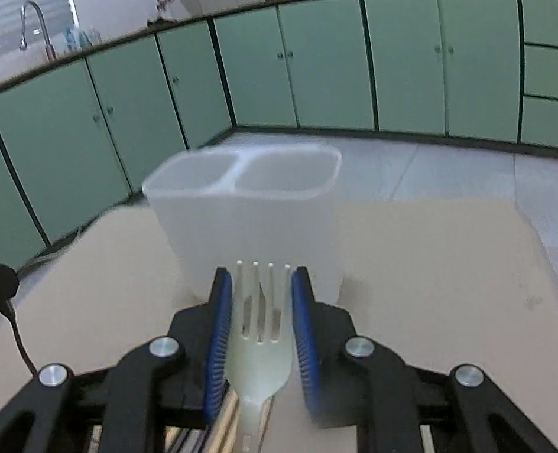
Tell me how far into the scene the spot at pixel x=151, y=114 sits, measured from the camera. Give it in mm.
1660 mm

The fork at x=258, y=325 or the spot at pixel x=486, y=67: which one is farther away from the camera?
the spot at pixel x=486, y=67

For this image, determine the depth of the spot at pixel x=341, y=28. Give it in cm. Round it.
153 cm

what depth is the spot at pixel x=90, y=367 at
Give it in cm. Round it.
28 cm

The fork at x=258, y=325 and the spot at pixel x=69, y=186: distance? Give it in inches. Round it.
61 in

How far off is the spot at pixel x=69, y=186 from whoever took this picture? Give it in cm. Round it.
137 cm

